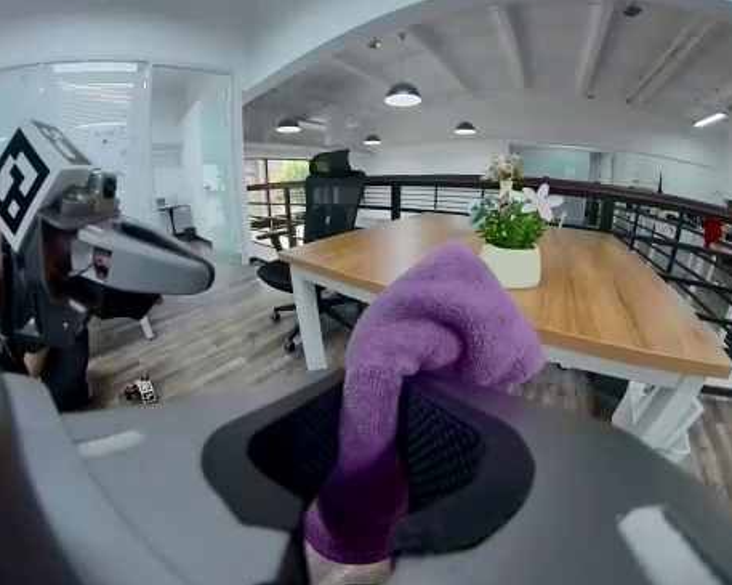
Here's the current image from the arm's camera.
Give me the range from the camera to the potted plant at (511, 241). Measure in centimetres. Round it. Answer: 41 cm.
how far away is the potted plant at (511, 241) from the point at (295, 71)
Measure in centimetres. Round it. Answer: 269 cm.
What is the distance between the purple cloth at (380, 366) and the point at (390, 340), measured point to point (centimetres)? Round it. Answer: 1 cm.
camera to the purple cloth at (380, 366) distance pls
Measure in centimetres. Round it. Answer: 9 cm.
which is nearer, the point at (390, 340) or the point at (181, 234) Answer: The point at (390, 340).
Which is closest to the camera between the point at (295, 71) and the point at (346, 286)? Answer: The point at (346, 286).
How far does the camera sit from the point at (345, 40) (centimetres)? Round it. Answer: 128 cm.
